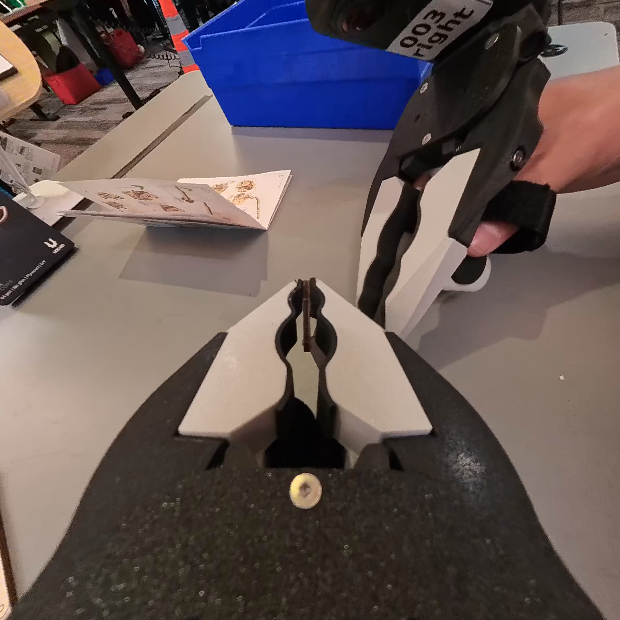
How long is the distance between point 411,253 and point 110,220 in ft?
1.25

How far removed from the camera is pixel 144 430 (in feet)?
0.21

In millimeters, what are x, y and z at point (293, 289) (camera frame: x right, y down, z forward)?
(-8, -10, 122)

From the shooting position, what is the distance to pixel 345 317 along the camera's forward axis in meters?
0.10

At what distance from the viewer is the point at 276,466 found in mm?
153

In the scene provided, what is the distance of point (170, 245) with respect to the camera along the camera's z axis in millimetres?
284

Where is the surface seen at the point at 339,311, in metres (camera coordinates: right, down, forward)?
(0.012, 0.001, 0.109)

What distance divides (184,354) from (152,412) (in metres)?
0.15

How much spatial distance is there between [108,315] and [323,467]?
238 mm

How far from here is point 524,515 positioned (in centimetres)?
5.0

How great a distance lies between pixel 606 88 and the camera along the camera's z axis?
125 millimetres

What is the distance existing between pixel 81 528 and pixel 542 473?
0.588 feet

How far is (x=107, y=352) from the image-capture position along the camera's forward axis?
225 mm

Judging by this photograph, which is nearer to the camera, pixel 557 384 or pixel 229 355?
pixel 229 355

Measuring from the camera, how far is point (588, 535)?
11.4cm

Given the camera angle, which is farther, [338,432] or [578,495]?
[578,495]

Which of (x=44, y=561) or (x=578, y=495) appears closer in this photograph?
(x=578, y=495)
